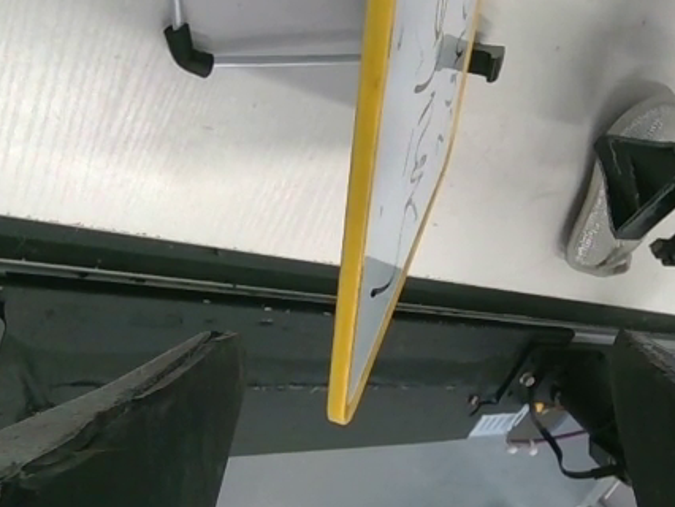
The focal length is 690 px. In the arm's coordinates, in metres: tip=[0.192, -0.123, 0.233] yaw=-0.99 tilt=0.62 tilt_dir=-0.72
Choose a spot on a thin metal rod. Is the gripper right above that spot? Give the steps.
Thin metal rod: pixel (176, 8)
Going straight down, the gripper lands at: (138, 26)
Gap right in the picture ≈ 0.016 m
Gap up in the picture ≈ 0.005 m
Picture right, in the arm's axes = (cos(yaw), sin(yaw)) = (cos(-0.99), sin(-0.99)) = (0.549, -0.836)
Picture up, in the arm's axes = (-sin(yaw), cos(yaw)) = (0.836, 0.549)
Move = gap right * picture right + gap up * picture up = 0.016 * (0.549, -0.836) + 0.005 * (0.836, 0.549) = (0.013, -0.011) m
Goal = tip + move = (0.192, -0.123) + (0.013, -0.011) = (0.205, -0.134) m
Length of the move = sqrt(0.013^2 + (-0.011)^2) = 0.017 m
Lined up (within 0.02 m)? 0.017 < 0.02, so yes
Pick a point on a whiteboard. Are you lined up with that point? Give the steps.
Whiteboard: pixel (400, 7)
Going straight down, the gripper lands at: (138, 26)
Gap right in the picture ≈ 0.025 m
Gap up in the picture ≈ 0.054 m
Picture right, in the arm's axes = (cos(yaw), sin(yaw)) = (cos(-0.99), sin(-0.99)) = (0.549, -0.836)
Picture up, in the arm's axes = (-sin(yaw), cos(yaw)) = (0.836, 0.549)
Move = gap right * picture right + gap up * picture up = 0.025 * (0.549, -0.836) + 0.054 * (0.836, 0.549) = (0.059, 0.009) m
Goal = tip + move = (0.192, -0.123) + (0.059, 0.009) = (0.251, -0.114) m
Length of the move = sqrt(0.059^2 + 0.009^2) = 0.060 m
Lined up (within 0.02 m)? 0.060 >= 0.02, so no
